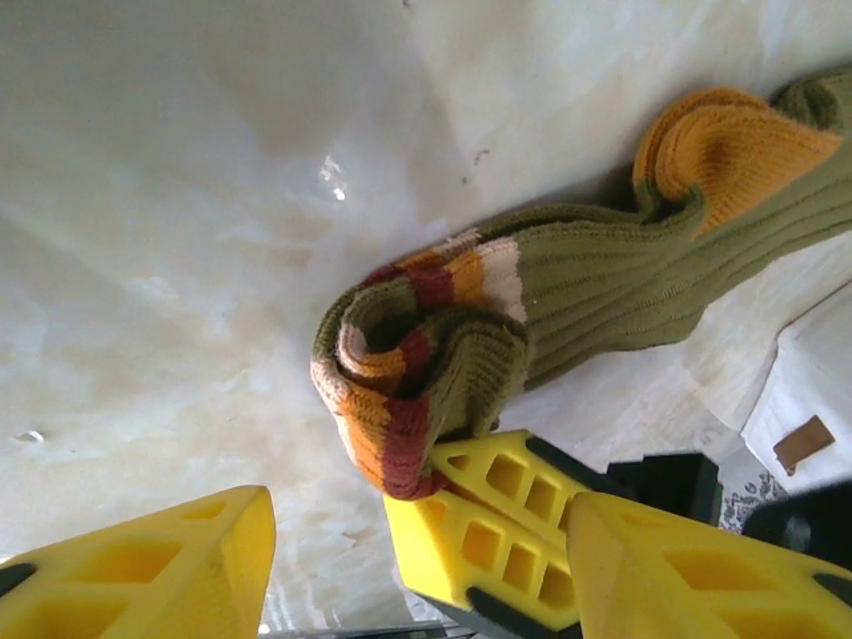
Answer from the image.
Q1. Wiping the photo from its right edge toward its left edge, which gets reached sooner, the olive green sock near [599, 266] or the loose roll near [401, 361]?
A1. The olive green sock

Q2. If a right-to-left scan line sweeps across the photo, does it pass the gripper after or before the olive green sock near [599, 266]?
A2. After

